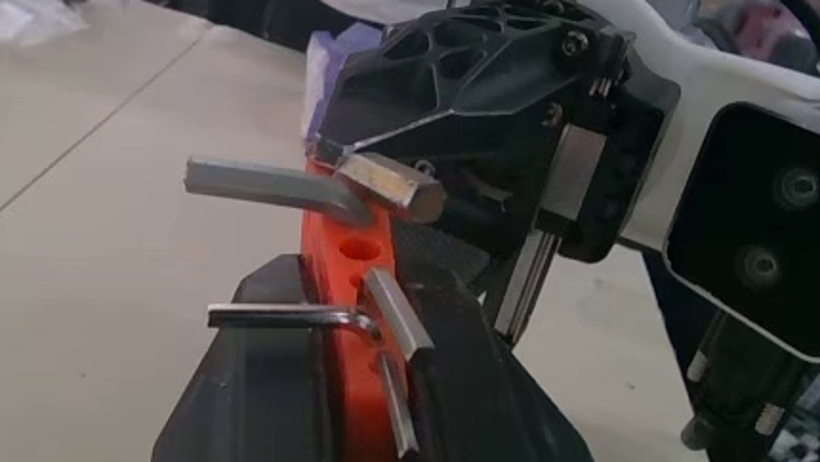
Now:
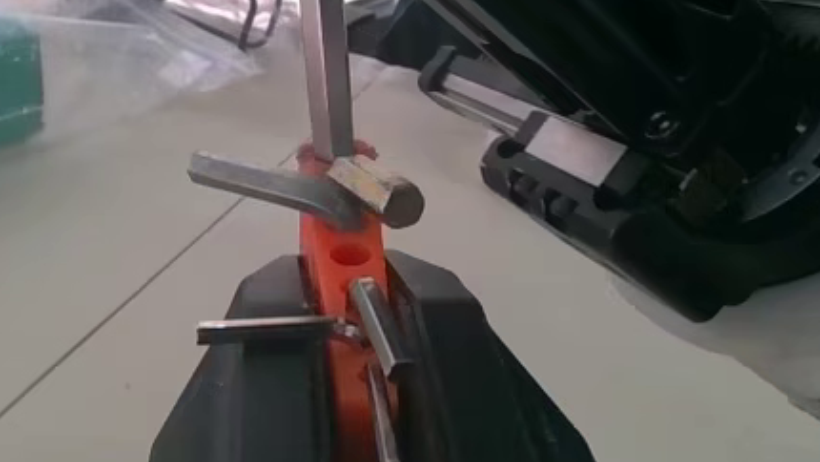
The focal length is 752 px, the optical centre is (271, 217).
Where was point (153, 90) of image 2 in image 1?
out of view
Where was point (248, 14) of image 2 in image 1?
out of view
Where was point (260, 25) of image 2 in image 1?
out of view
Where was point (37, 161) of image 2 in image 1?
out of view
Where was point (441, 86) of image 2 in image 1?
moved
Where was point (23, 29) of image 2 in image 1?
out of view
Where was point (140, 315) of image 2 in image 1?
out of view
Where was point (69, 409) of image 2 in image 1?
out of view
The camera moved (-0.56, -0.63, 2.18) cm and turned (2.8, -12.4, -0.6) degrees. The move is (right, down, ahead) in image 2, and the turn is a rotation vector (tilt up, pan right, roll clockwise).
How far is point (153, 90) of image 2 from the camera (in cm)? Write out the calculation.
In image 1: out of view, so can't triangulate
Depth ≈ 56.4 cm
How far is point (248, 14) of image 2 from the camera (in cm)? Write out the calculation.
In image 1: out of view, so can't triangulate
Depth ≈ 62.2 cm
